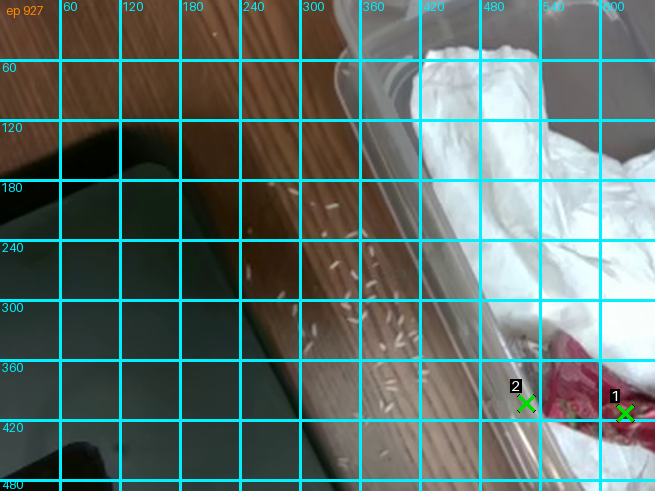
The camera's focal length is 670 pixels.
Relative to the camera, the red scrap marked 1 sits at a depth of 32.2 centimetres.
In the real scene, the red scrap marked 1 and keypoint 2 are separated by 9.3 centimetres, point to point.
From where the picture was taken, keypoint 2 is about 26.4 centimetres away.
